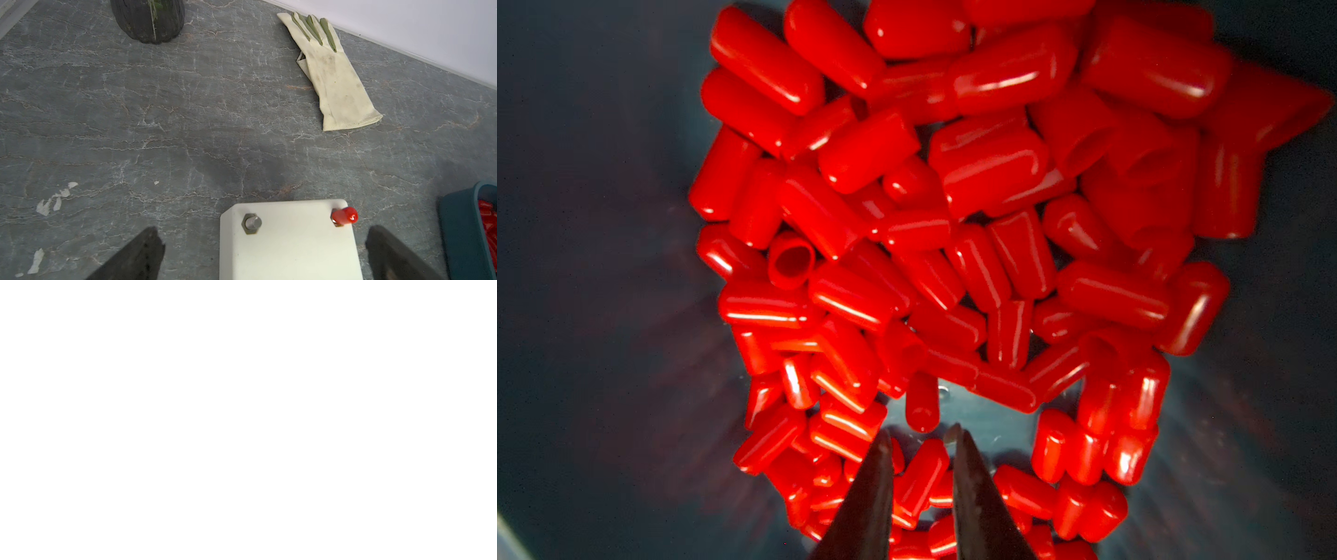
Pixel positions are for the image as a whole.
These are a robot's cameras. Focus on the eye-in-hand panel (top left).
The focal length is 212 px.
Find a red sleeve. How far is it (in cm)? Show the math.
Position in the image: (344, 216)
Opposite edges: (331, 219), (358, 214)
Span in pixels = √((358 - 331)² + (219 - 214)²) = 27 px
Physical span ≈ 2.4 cm
Depth = focal length · physical span / span in pixels = 212 · 2.4 / 27 = 18.8 cm
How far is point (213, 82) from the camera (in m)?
0.34
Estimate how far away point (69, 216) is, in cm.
22.6
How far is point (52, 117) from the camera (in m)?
0.26
